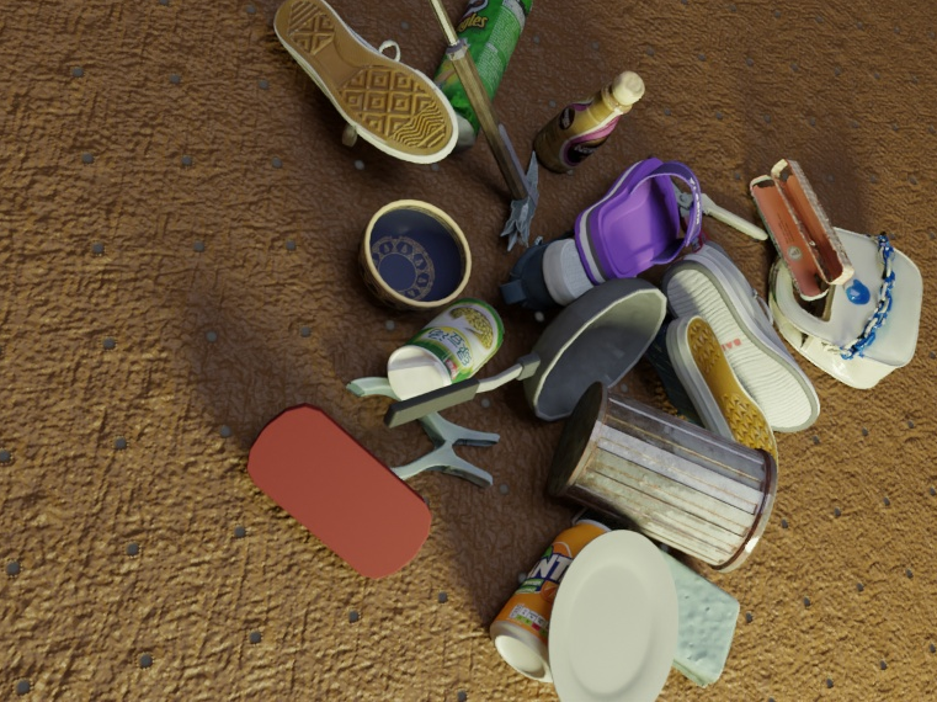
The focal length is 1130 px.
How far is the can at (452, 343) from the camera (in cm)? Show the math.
Opposite edges: (394, 397), (496, 311)
True size parallel to the image plane ≈ 12.9 cm
Size in the image = √((496 − 394)² + (397 − 311)²) = 133 px
Depth = focal length × true size ÷ size in the image = 1130 × 12.9 ÷ 133 = 109.6 cm
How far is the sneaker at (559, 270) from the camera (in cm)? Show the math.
Opposite edges: (503, 302), (579, 253)
True size parallel to the image plane ≈ 9.8 cm
Size in the image = √((579 − 503)² + (302 − 253)²) = 90 px
Depth = focal length × true size ÷ size in the image = 1130 × 9.8 ÷ 90 = 123.0 cm
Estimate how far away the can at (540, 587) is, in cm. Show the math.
Opposite edges: (587, 519), (526, 677)
True size parallel to the image plane ≈ 16.0 cm
Size in the image = √((587 − 526)² + (677 − 519)²) = 169 px
Depth = focal length × true size ÷ size in the image = 1130 × 16.0 ÷ 169 = 107.0 cm
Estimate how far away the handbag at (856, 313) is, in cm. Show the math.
Opposite edges: (845, 229), (845, 384)
True size parallel to the image plane ≈ 19.8 cm
Size in the image = 384 − 229 = 155 px
Depth = focal length × true size ÷ size in the image = 1130 × 19.8 ÷ 155 = 144.3 cm
